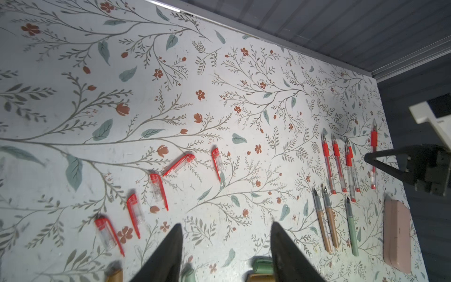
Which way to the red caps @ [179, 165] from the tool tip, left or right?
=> left
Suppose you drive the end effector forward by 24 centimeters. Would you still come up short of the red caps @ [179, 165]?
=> no
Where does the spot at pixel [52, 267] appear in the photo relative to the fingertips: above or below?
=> below
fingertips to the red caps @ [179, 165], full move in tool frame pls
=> left by 6.8 centimeters, down by 4.7 centimeters, forward by 13.0 centimeters
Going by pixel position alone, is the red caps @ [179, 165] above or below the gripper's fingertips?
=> above
